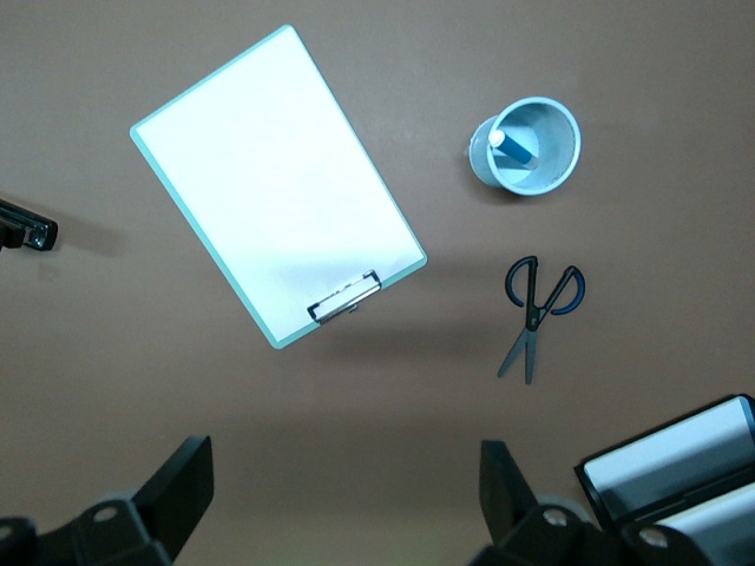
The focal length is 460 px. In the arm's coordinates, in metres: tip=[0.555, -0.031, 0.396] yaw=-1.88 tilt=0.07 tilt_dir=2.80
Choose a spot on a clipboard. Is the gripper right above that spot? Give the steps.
Clipboard: at (255, 152)
Spot straight below the gripper: (368, 275)
Error right in the picture ≈ -0.128 m
Error up in the picture ≈ 0.145 m
Picture right, in the arm's axes = (cos(yaw), sin(yaw)) = (cos(-1.88), sin(-1.88)) = (-0.304, -0.953)
Picture up, in the arm's axes = (-sin(yaw), cos(yaw)) = (0.953, -0.304)
Move = error right · picture right + error up · picture up = -0.128 · (-0.304, -0.953) + 0.145 · (0.953, -0.304) = (0.177, 0.078) m
Target = tip + move = (0.555, -0.031) + (0.177, 0.078) = (0.732, 0.047) m
Distance to move = √(0.177² + 0.078²) = 0.193 m
Lined up (within 0.02 m)? 0.193 ≥ 0.02, so no
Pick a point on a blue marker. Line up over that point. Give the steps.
Blue marker: at (499, 140)
Spot straight below the gripper: (368, 275)
Error right in the picture ≈ 0.125 m
Error up in the picture ≈ 0.142 m
Picture right, in the arm's axes = (cos(yaw), sin(yaw)) = (cos(-1.88), sin(-1.88)) = (-0.304, -0.953)
Picture up, in the arm's axes = (-sin(yaw), cos(yaw)) = (0.953, -0.304)
Move = error right · picture right + error up · picture up = 0.125 · (-0.304, -0.953) + 0.142 · (0.953, -0.304) = (0.097, -0.162) m
Target = tip + move = (0.555, -0.031) + (0.097, -0.162) = (0.652, -0.193) m
Distance to move = √(0.097² + (-0.162)²) = 0.189 m
Lined up before the move (within 0.02 m)? 0.189 ≥ 0.02, so no
